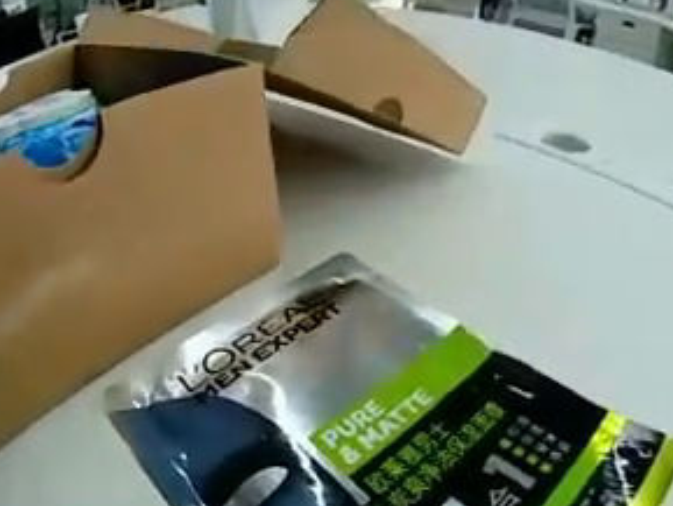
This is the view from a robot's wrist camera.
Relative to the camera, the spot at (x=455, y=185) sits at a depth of twenty-eight centimetres.
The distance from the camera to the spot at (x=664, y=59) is two hundred thirty-seven centimetres.
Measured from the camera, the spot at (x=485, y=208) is twenty-six centimetres away.
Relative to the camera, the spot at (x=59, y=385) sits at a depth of sixteen centimetres.
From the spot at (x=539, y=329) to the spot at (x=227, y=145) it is fourteen centimetres.
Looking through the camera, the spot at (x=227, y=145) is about seventeen centimetres away.
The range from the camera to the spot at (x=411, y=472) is thirteen centimetres.
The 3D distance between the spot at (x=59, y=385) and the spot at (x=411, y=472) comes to thirteen centimetres.
